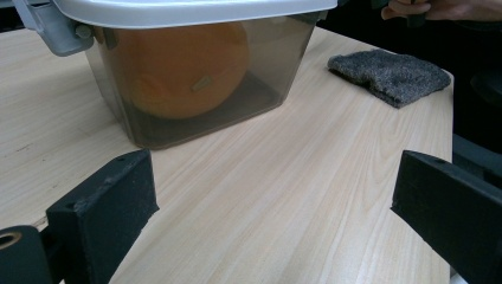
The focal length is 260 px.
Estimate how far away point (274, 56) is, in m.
0.253
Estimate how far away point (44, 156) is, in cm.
22.1
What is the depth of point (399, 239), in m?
0.207
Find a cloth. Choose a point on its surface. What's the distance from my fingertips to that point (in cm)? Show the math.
Where the fingertips would meet: pixel (274, 156), depth ≈ 11.2 cm
Cloth: pixel (392, 73), depth ≈ 40.1 cm
Ahead = object depth - fingertip depth = 40.1 - 11.2 = 28.9 cm
Right of the fingertips ≈ 21.4 cm
Down from the fingertips ≈ -11.3 cm
Distance = √(ahead² + right² + down²) = √(28.9² + 21.4² + (-11.3)²) = 37.7 cm
